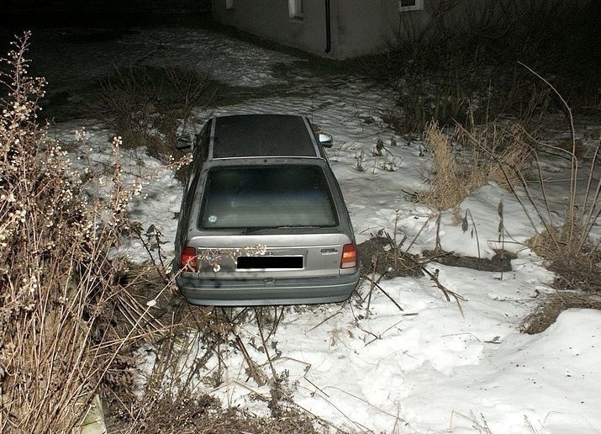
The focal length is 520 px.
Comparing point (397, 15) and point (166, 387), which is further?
point (397, 15)

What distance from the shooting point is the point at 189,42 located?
1628 cm

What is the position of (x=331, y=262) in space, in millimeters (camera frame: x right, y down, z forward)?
(246, 362, 4137)

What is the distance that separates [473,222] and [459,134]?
131 inches

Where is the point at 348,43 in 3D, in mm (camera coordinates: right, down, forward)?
(1219, -4417, 13336)

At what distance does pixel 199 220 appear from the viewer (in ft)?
13.4

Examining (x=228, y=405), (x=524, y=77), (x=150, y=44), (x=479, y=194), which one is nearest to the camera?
(x=228, y=405)

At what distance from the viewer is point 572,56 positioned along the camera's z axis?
11828 mm

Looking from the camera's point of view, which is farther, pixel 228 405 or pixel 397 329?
pixel 397 329

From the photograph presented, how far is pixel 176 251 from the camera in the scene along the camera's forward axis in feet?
14.5

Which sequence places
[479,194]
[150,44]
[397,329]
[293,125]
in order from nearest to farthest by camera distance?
[397,329]
[293,125]
[479,194]
[150,44]

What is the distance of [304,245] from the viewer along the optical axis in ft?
13.2

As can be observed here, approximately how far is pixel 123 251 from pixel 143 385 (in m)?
1.81

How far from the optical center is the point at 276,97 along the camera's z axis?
11203mm

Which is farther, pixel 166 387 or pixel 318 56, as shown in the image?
pixel 318 56

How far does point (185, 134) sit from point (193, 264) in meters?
2.46

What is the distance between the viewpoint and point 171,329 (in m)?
4.23

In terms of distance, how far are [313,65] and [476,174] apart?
300 inches

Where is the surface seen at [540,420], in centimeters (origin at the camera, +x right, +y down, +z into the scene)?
(161, 137, 353)

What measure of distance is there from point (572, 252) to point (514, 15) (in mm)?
10228

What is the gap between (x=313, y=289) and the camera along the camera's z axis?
417 centimetres

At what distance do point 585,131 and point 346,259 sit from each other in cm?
738

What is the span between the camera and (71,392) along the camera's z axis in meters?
2.88
